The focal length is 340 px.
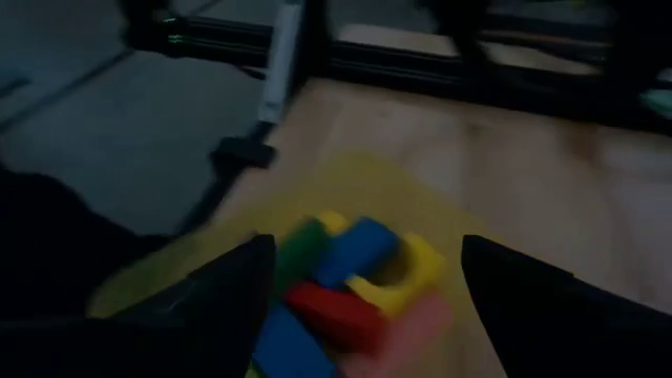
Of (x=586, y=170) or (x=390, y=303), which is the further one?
(x=586, y=170)

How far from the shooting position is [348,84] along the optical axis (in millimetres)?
426

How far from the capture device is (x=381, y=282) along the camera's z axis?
0.216 meters

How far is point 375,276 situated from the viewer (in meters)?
0.215

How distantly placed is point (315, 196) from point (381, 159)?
0.080m

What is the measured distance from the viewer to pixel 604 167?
329mm

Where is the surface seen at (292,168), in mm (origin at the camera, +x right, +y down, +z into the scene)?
(-44, -21, 320)

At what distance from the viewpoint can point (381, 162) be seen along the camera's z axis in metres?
0.327

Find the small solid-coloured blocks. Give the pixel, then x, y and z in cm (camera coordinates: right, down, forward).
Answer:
(352, 282), at (0.8, 5.5, 20.1)

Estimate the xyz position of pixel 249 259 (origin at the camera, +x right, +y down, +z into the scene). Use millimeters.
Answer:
(-22, 17, 84)

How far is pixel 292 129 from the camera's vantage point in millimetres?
361

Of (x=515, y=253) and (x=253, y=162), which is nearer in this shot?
(x=515, y=253)

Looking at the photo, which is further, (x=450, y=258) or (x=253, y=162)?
(x=253, y=162)

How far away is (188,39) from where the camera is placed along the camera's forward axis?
474 millimetres

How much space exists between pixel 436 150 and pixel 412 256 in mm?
157

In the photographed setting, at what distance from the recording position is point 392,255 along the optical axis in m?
0.222

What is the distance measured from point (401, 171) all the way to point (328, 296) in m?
0.160

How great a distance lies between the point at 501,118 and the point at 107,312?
1.296 feet
